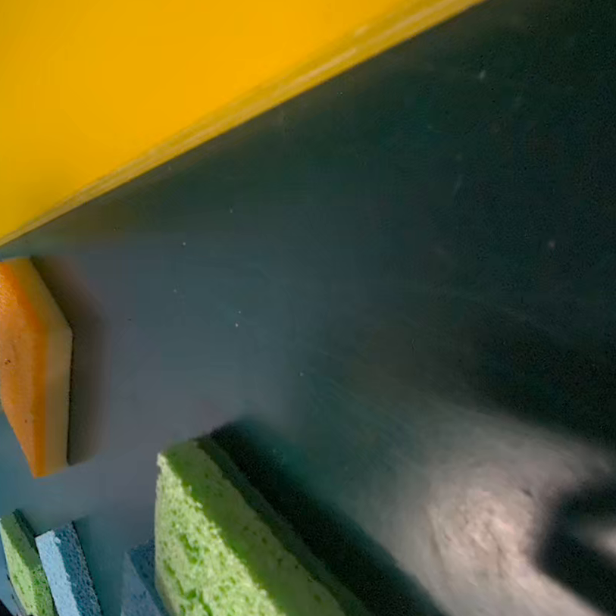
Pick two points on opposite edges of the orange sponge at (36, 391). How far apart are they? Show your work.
True size ≈ 12.8 cm
Edges: (28, 259), (42, 475)
Size in pixels = sqrt((42 - 28)^2 + (475 - 259)^2) = 216 px
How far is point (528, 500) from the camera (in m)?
0.097
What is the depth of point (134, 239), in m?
0.197
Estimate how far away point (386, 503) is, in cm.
12.5
